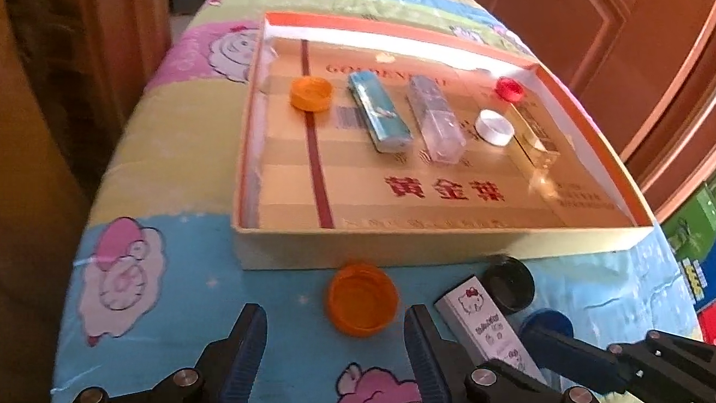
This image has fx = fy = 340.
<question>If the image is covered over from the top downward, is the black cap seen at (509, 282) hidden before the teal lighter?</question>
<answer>no</answer>
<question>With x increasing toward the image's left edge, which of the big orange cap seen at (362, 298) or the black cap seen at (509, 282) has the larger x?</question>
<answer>the big orange cap</answer>
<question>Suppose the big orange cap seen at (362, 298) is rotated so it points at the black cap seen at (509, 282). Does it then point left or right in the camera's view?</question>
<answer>right</answer>
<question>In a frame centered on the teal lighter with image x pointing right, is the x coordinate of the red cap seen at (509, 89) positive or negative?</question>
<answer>positive</answer>
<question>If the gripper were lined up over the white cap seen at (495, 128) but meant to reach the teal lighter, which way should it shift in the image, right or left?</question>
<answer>left</answer>
